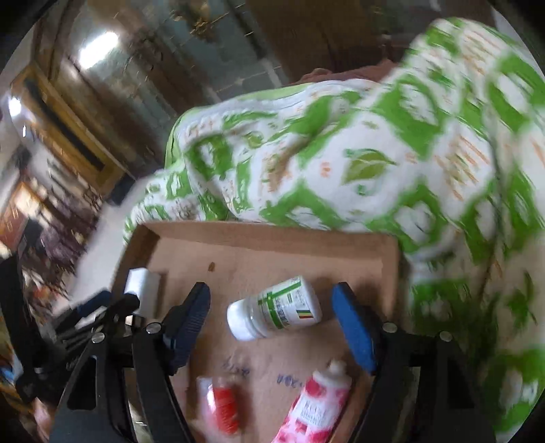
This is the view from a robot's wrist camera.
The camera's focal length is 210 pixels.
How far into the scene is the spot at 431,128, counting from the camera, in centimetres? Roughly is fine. From where the picture was taken, the spot at 431,128 is about 8 centimetres away.
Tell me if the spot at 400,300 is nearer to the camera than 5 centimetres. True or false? False
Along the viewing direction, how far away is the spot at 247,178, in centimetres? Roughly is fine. The distance from the camera to the spot at 247,178 is 14 centimetres.
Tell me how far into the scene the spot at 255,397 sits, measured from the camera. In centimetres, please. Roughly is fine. Relative to the camera, the spot at 255,397 sits at a depth of 13 centimetres.
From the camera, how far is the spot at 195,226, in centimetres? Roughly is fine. The camera sees the spot at 195,226 at a depth of 21 centimetres.
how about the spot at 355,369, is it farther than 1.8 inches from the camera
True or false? True
